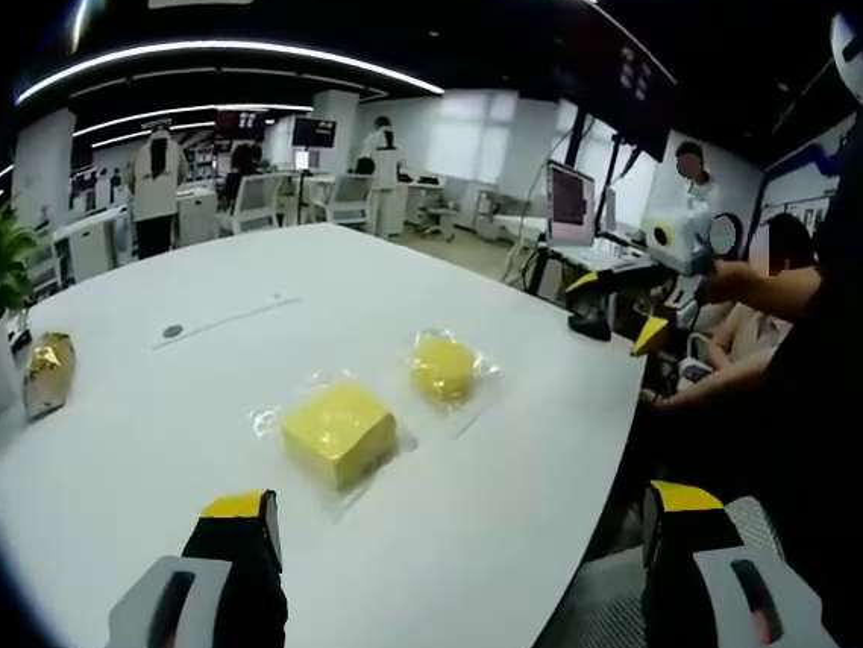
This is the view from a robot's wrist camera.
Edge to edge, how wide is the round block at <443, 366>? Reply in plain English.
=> Maybe 7.5 centimetres.
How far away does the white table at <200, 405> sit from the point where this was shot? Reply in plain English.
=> Around 27.7 centimetres.
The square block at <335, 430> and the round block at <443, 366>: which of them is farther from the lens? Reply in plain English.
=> The round block is more distant.
